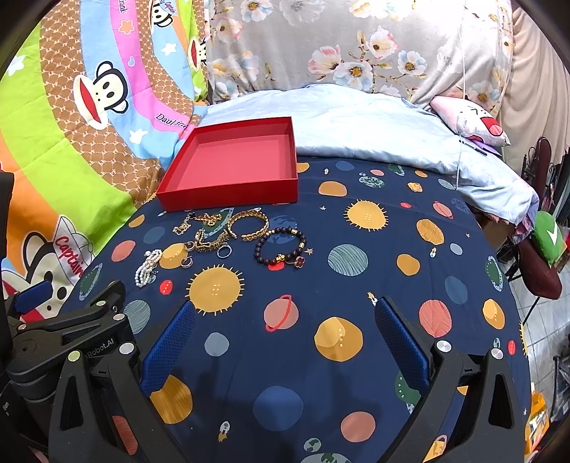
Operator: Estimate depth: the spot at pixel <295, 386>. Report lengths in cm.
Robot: It's about 16.0 cm away.
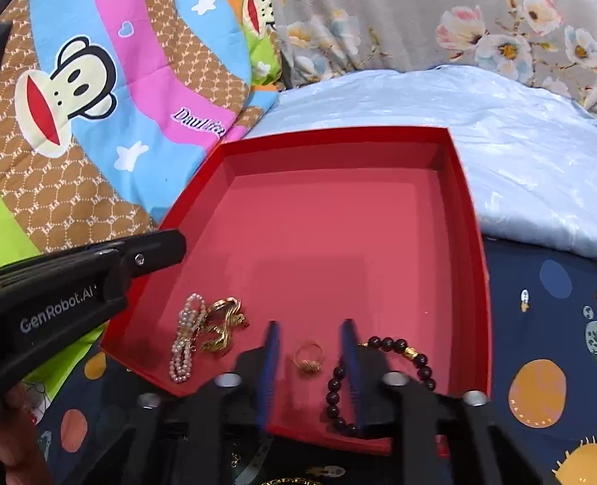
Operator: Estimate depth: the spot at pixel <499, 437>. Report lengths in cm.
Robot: It's about 4.1 cm away.
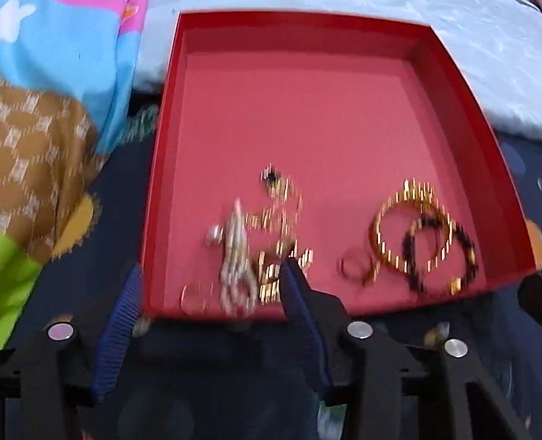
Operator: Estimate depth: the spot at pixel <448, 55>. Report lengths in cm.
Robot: It's about 24.5 cm away.
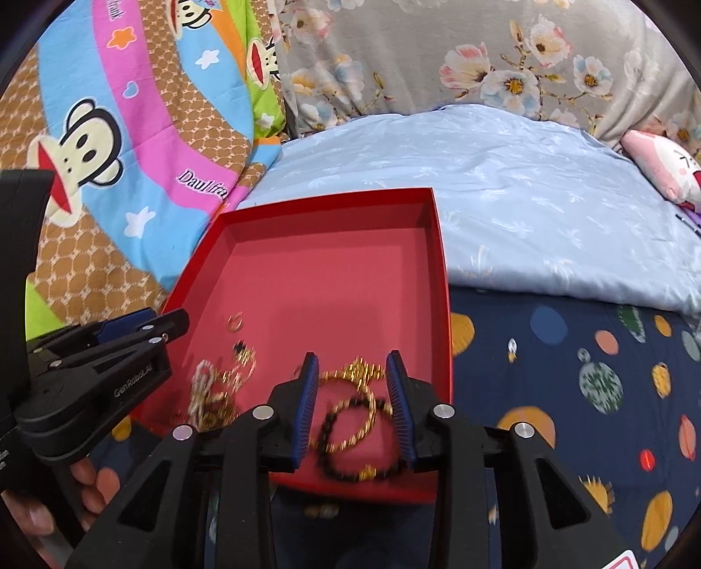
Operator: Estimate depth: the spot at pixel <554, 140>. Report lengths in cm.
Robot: It's about 53.5 cm away.
